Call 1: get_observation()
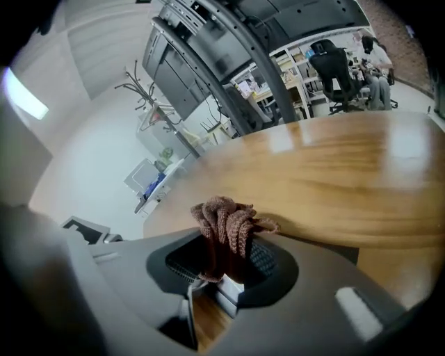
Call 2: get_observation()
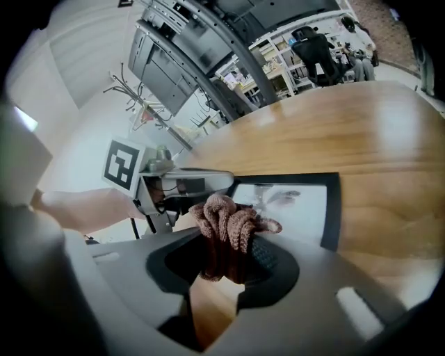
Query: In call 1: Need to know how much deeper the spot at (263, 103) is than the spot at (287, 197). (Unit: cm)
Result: Roughly 202.7 centimetres.
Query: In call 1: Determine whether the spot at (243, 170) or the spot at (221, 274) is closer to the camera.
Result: The spot at (221, 274), it seems.
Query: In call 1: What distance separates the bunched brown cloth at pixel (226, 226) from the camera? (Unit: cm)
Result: 8.1 centimetres from the camera.
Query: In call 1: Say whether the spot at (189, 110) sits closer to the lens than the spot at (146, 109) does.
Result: Yes.
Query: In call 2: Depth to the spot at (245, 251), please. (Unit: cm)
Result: The depth is 7.7 centimetres.
